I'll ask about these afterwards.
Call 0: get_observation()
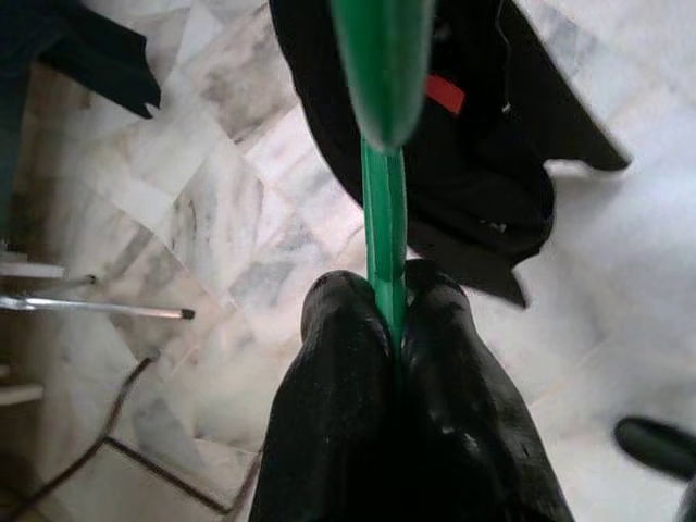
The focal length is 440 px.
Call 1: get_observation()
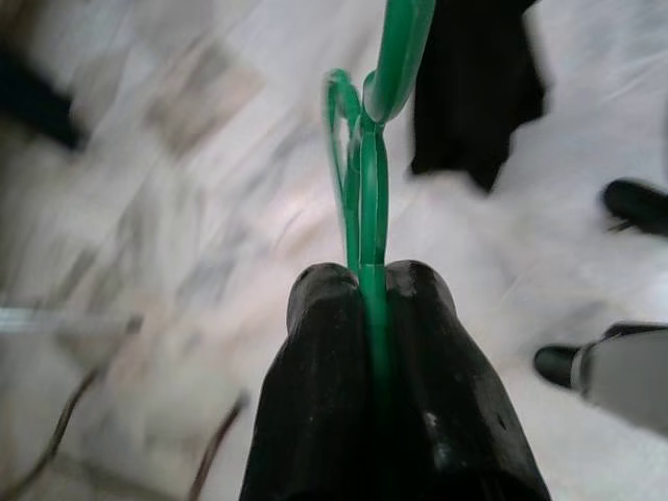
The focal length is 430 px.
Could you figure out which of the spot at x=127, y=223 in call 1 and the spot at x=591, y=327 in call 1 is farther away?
The spot at x=127, y=223 in call 1.
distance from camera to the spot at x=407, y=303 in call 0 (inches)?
3.1 inches.
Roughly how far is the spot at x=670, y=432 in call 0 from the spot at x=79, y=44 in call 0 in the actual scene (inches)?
48.7 inches.
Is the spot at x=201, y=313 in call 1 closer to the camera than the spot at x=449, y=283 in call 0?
No.
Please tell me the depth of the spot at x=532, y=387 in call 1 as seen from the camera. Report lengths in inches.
27.2 inches.
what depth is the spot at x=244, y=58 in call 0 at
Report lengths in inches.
42.1 inches.
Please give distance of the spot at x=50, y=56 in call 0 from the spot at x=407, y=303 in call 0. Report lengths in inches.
42.0 inches.
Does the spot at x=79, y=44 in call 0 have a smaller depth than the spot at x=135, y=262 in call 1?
Yes.
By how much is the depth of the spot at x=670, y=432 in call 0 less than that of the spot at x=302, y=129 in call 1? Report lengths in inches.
13.5 inches.
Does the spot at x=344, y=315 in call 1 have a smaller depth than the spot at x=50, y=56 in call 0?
Yes.
